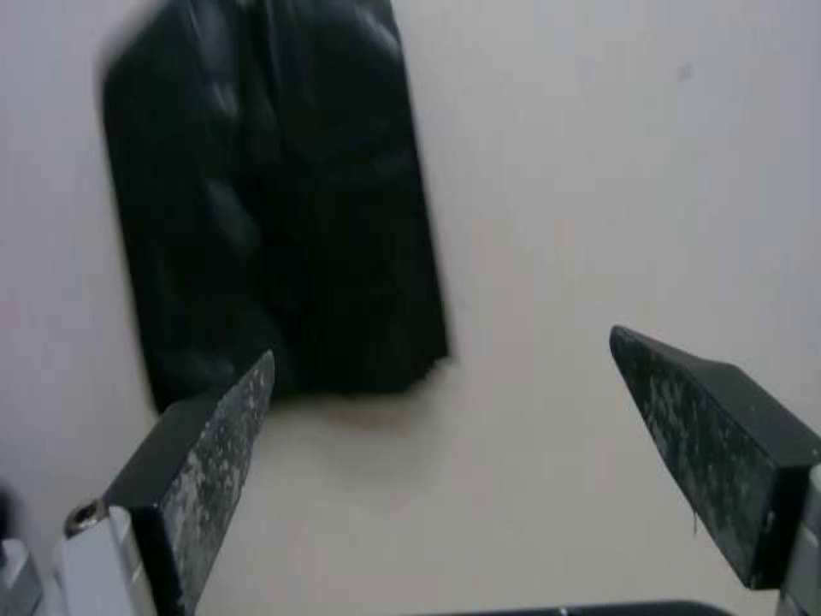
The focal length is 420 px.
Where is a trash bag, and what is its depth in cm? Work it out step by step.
Position in the image: (257, 118)
Edge pixels: (120, 222), (421, 173)
Apparent size = √((421 − 120)² + (222 − 173)²) = 305 px
Real size ≈ 29.9 cm
Distance = focal length × real size / apparent size = 420 × 29.9 / 305 = 41.2 cm
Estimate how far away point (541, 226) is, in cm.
42.2
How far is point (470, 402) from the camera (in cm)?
44.4
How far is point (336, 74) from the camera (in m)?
0.38
